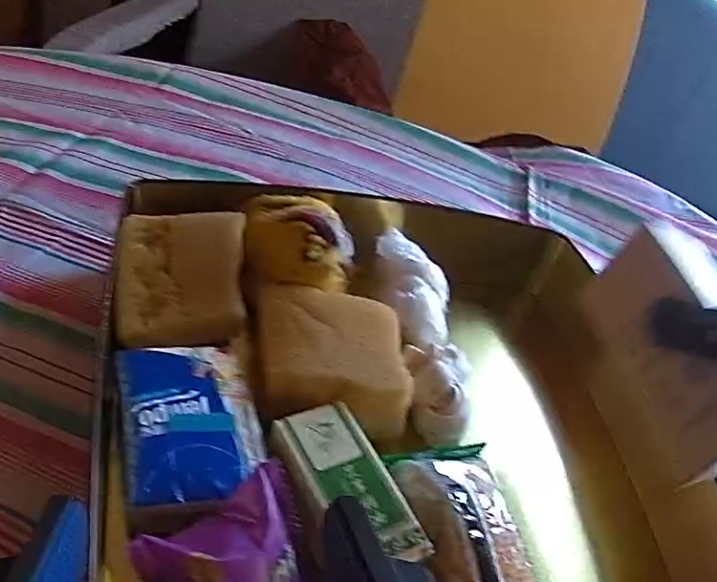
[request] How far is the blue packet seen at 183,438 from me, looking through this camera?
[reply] 202 millimeters
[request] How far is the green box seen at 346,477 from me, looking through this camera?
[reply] 208 millimeters
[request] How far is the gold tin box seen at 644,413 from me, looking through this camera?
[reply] 300 millimeters
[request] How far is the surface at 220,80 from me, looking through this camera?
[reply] 521 millimeters
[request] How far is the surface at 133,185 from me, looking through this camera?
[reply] 282 millimeters
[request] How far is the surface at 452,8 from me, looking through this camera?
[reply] 932 millimeters
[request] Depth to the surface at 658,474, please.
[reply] 282 millimeters
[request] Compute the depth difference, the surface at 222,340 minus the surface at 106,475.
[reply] 68 millimeters
